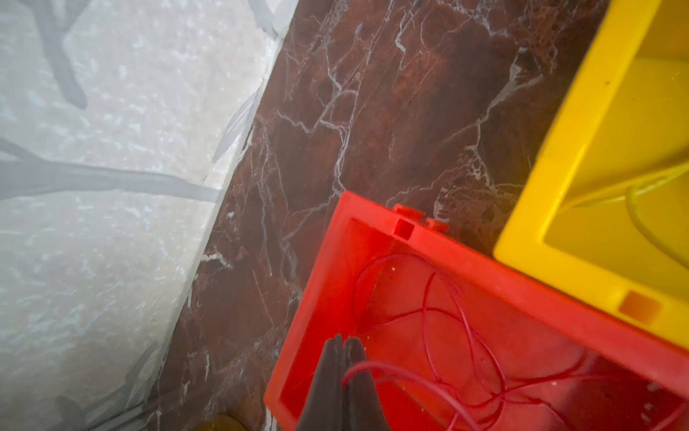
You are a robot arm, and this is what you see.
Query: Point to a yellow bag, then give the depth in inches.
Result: not found
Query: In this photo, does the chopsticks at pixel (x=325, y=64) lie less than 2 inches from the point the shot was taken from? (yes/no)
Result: no chopsticks in this image
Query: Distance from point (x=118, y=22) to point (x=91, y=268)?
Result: roughly 9.1 inches
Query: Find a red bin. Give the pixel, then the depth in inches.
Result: (x=334, y=283), 5.0 inches
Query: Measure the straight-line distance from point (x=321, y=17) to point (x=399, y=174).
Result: roughly 6.6 inches
